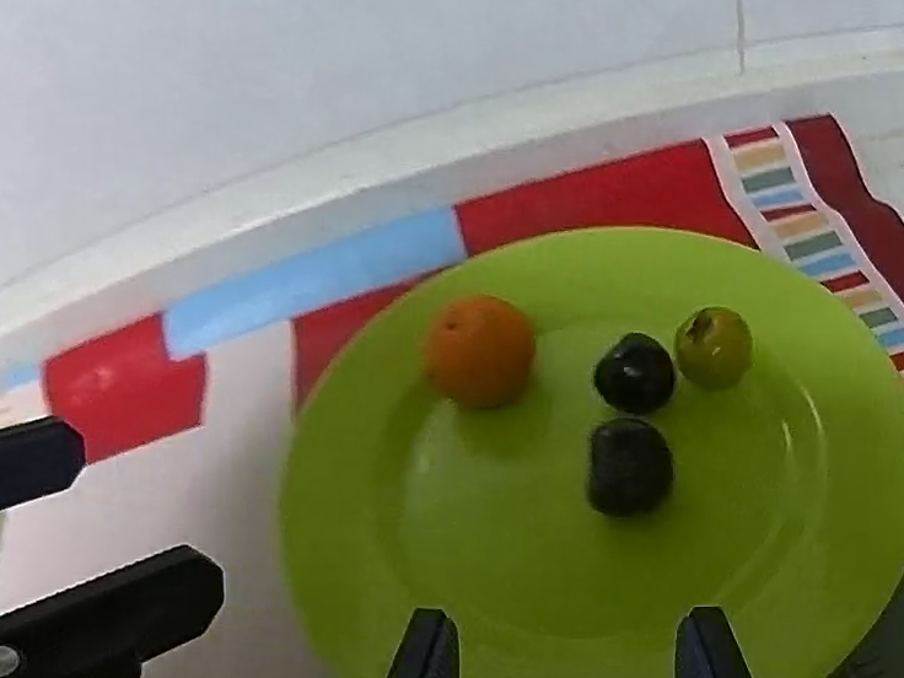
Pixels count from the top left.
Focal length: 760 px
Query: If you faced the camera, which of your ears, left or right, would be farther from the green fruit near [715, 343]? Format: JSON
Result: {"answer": "right"}
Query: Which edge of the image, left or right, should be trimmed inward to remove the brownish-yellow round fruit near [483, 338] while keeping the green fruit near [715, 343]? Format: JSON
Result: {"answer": "left"}
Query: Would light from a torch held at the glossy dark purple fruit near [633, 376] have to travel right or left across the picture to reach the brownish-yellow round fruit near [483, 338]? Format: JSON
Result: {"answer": "left"}
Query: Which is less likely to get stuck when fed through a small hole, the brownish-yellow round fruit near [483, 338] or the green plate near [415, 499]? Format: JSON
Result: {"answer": "the brownish-yellow round fruit"}
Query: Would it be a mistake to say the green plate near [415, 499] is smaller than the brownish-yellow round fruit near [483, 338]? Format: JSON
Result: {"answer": "yes"}
